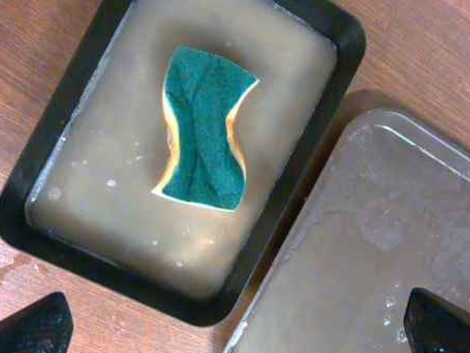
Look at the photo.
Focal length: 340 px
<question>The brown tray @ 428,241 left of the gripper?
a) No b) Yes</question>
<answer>a</answer>
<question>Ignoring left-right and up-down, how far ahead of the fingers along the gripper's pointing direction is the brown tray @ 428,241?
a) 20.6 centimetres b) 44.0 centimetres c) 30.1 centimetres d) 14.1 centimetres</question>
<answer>a</answer>
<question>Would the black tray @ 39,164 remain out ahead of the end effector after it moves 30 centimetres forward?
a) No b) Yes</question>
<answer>a</answer>
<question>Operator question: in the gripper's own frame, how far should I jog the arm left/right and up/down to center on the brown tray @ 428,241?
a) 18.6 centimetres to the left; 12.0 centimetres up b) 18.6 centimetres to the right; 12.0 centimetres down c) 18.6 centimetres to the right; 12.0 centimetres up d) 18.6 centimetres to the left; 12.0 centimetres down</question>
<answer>b</answer>
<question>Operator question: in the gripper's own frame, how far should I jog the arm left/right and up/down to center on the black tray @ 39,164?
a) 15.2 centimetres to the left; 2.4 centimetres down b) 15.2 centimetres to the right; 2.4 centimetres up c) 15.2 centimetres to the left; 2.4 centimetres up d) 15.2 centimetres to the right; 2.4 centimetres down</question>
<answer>a</answer>
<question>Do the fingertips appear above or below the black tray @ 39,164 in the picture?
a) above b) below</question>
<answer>b</answer>
